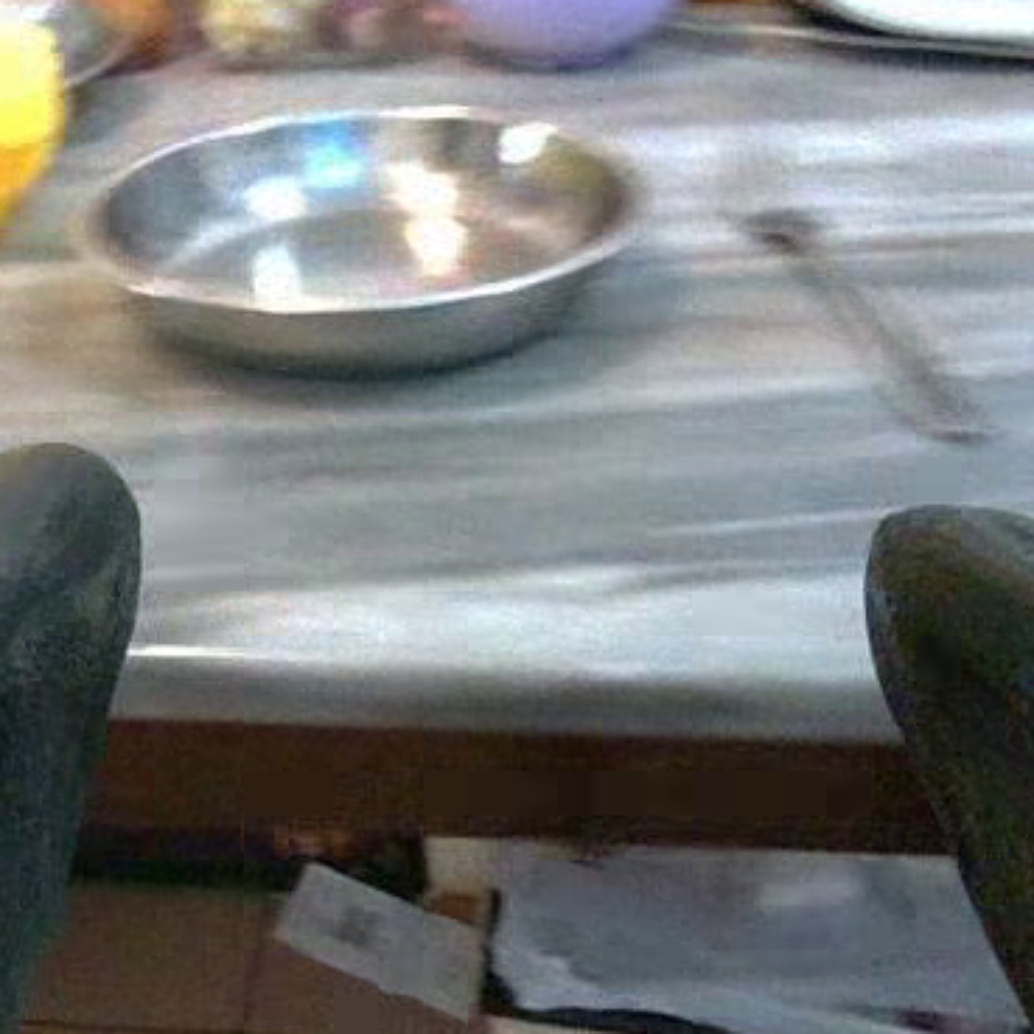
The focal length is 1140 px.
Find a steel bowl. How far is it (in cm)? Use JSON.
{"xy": [354, 228], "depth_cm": 37.3}
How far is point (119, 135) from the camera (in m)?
0.503
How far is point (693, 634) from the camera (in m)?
0.224
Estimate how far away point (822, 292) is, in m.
0.349
